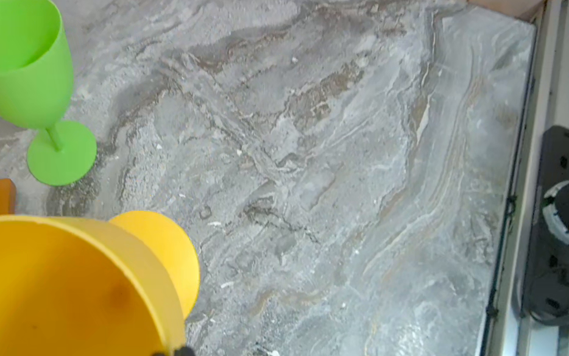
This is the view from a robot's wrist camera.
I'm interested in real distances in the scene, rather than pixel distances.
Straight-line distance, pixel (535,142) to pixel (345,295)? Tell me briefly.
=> The straight-line distance between pixel (535,142) and pixel (345,295) is 0.267 metres.
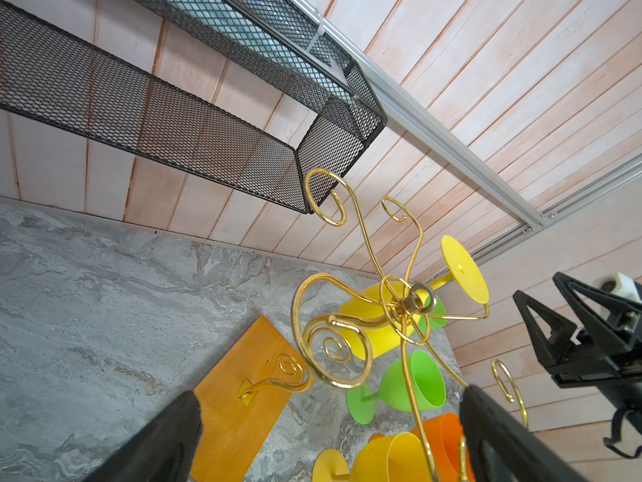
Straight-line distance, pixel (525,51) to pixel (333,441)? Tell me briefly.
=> The straight-line distance between pixel (525,51) and pixel (333,441) is 0.634 metres.
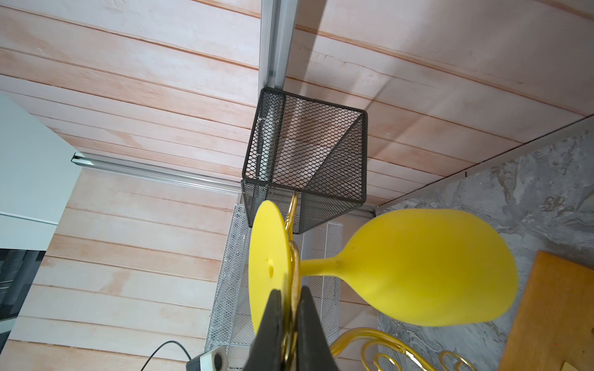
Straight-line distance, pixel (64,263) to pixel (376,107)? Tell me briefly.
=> The straight-line distance between pixel (64,263) and pixel (376,107) is 0.837 metres.
